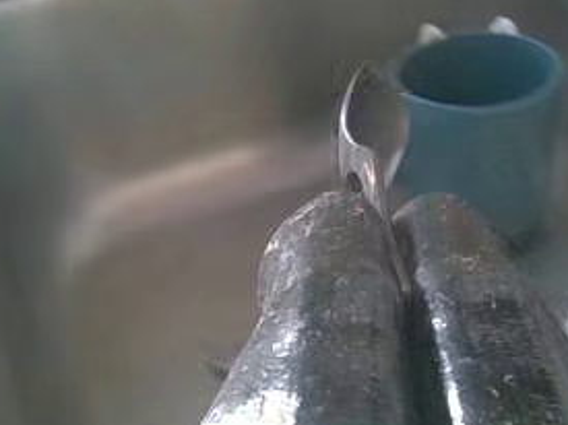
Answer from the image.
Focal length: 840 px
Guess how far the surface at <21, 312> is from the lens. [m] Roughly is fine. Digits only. 0.39
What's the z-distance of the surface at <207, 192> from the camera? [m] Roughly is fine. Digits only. 0.48
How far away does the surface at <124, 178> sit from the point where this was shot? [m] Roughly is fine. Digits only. 0.47
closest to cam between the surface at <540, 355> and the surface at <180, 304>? surface at <540, 355>
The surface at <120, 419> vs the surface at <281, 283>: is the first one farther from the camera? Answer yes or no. yes
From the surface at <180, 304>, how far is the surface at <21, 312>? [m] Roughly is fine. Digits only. 0.08
